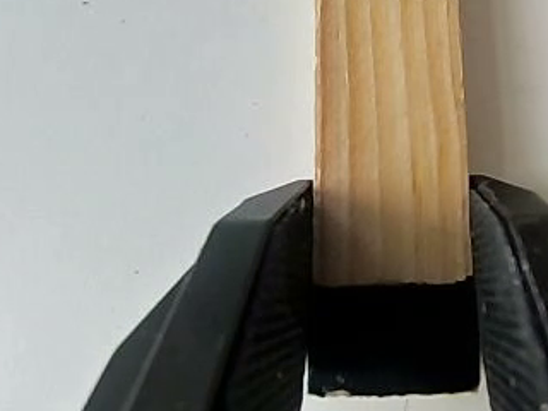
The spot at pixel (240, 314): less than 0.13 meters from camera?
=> yes
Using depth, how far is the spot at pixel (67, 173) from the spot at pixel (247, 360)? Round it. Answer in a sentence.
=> The distance separating the spot at pixel (67, 173) and the spot at pixel (247, 360) is roughly 0.07 meters.
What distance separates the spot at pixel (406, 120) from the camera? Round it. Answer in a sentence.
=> Seen from the camera, the spot at pixel (406, 120) lies at a depth of 0.09 meters.
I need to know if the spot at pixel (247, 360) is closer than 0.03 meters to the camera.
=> no
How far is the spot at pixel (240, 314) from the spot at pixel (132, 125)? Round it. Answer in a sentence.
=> The estimated distance from the spot at pixel (132, 125) to the spot at pixel (240, 314) is 0.07 meters.
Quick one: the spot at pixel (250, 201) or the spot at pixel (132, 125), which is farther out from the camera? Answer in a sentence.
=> Comparing the spot at pixel (250, 201) and the spot at pixel (132, 125), the more distant object is the spot at pixel (132, 125).
